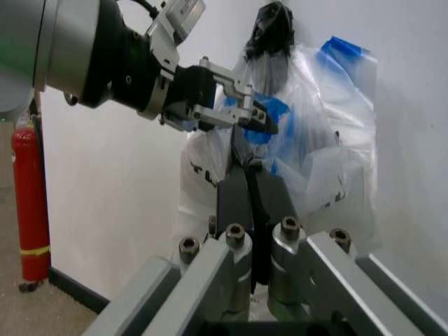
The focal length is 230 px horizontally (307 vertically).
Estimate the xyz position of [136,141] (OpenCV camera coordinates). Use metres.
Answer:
(-0.217, -0.057, 0.586)

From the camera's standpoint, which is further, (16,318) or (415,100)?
(16,318)

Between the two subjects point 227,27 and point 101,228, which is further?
point 101,228

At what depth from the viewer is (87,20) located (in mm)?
157

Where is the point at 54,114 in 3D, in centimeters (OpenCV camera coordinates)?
(-54.1, -13.8, 73.4)

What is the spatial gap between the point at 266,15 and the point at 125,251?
568 mm

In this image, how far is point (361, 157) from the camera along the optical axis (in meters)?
0.309

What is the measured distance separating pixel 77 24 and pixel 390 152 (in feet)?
1.378

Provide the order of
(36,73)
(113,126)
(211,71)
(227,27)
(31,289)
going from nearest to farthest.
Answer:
(36,73) → (211,71) → (227,27) → (113,126) → (31,289)

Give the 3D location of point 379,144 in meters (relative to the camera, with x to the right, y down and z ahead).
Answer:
(0.254, -0.032, 0.361)

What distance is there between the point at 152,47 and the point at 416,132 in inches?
15.13

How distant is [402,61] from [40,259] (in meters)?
1.127

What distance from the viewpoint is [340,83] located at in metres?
0.343

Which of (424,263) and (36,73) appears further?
(424,263)

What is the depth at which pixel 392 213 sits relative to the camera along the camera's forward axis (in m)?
0.361

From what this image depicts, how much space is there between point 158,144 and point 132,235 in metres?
0.213

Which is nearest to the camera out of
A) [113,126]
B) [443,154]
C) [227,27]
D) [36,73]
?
[36,73]

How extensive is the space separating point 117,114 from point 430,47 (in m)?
0.643

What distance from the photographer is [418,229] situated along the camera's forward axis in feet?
1.142

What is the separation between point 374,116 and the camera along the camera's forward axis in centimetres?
31.8

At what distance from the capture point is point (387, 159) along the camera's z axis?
1.174ft

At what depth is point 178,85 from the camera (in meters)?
0.205

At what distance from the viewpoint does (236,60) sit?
0.451m
